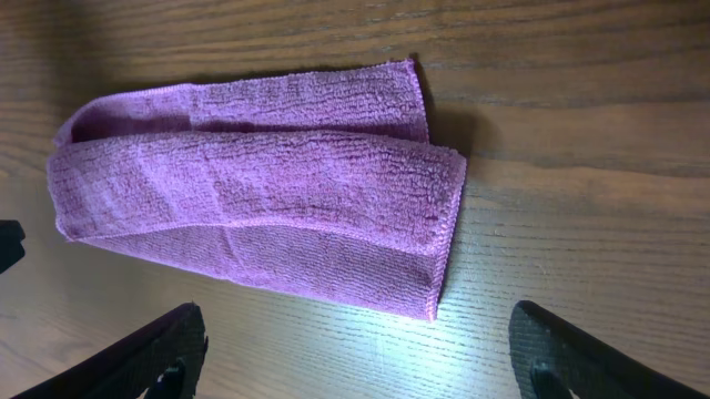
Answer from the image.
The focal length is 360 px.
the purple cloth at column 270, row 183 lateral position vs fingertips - 4.5 cm left
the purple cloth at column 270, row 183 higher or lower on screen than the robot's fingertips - higher
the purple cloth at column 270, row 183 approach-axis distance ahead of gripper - 11.0 cm
